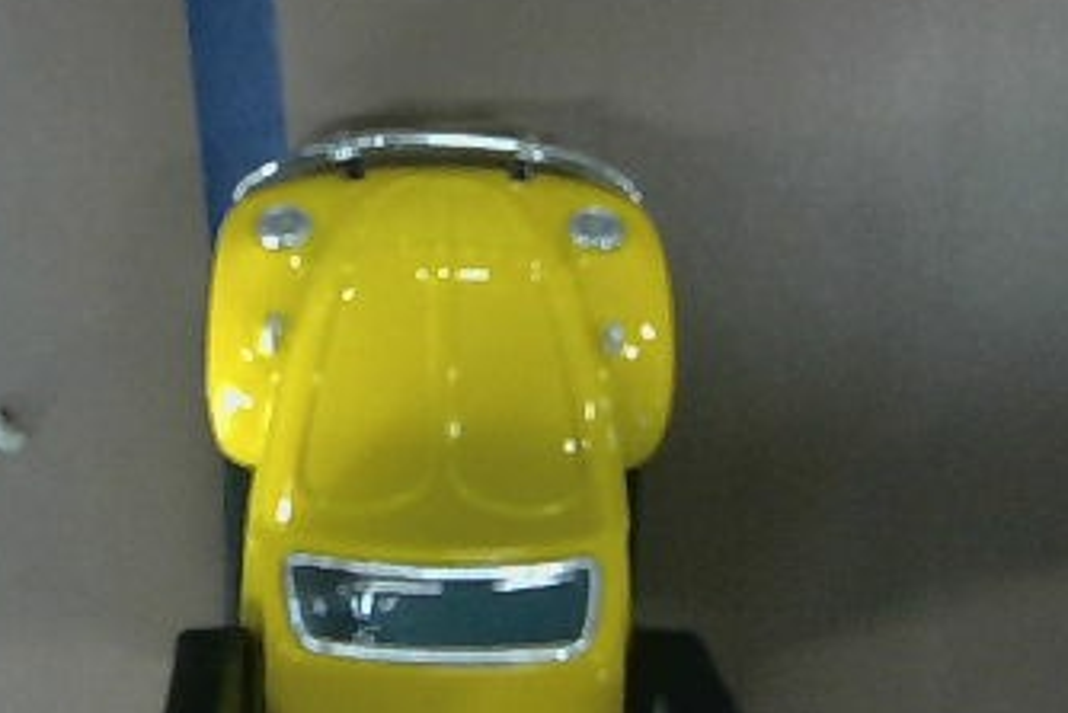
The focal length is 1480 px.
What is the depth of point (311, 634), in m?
0.135
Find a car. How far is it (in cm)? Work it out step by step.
Position in the image: (436, 302)
Edge pixels: (244, 538), (628, 538)
Size in the image = 628 - 244 = 384 px
Real size ≈ 3.6 cm
Depth = focal length · real size / size in the image = 1480 · 3.6 / 384 = 13.9 cm
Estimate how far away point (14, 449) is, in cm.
17.5
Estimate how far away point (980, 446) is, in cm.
17.0
